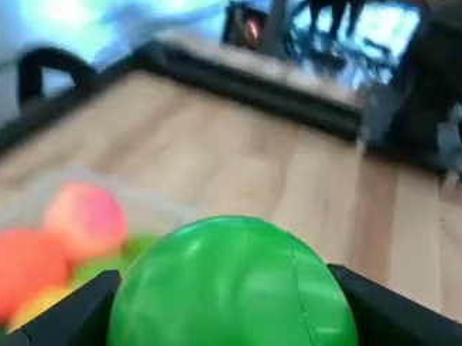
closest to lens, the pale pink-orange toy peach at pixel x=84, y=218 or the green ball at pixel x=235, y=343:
the green ball
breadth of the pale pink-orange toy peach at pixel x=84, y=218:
4.3 cm
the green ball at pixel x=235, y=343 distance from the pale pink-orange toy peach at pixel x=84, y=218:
20.9 cm
